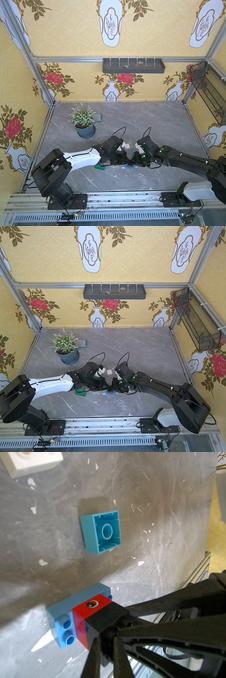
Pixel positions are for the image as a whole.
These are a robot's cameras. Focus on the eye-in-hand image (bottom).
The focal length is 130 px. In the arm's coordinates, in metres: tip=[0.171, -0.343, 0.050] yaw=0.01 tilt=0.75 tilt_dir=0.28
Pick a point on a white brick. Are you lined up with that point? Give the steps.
White brick: at (33, 462)
Going straight down, the gripper lands at: (87, 629)
Offset right in the picture ≈ -0.021 m
Offset up in the picture ≈ 0.109 m
Picture right, in the arm's axes = (cos(yaw), sin(yaw)) = (cos(0.01), sin(0.01)) = (1.000, 0.010)
Picture up, in the arm's axes = (-sin(yaw), cos(yaw)) = (-0.010, 1.000)
Move = offset right × picture right + offset up × picture up = -0.021 × (1.000, 0.010) + 0.109 × (-0.010, 1.000) = (-0.022, 0.109) m
New position = tip + move = (0.171, -0.343) + (-0.022, 0.109) = (0.149, -0.234) m
Distance to move = √((-0.022)² + 0.109²) = 0.111 m
Lined up (within 0.02 m)? 0.111 ≥ 0.02, so no
